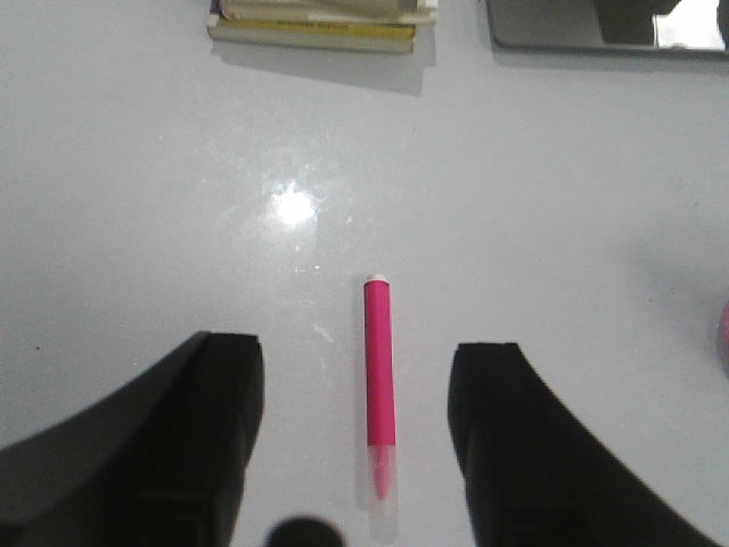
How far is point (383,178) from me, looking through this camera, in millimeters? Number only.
380

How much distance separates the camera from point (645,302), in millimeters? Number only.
356

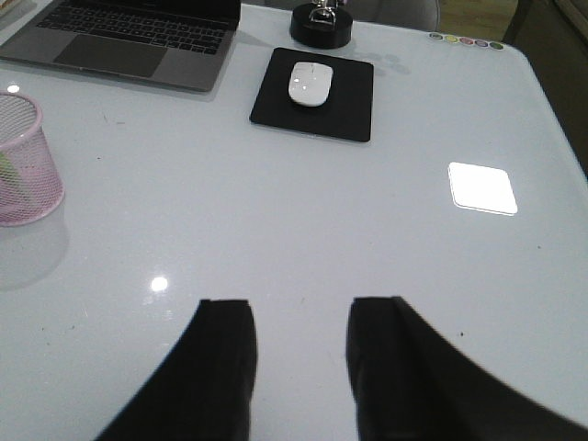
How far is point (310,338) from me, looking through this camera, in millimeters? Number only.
404

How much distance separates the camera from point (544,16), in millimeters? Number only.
1444

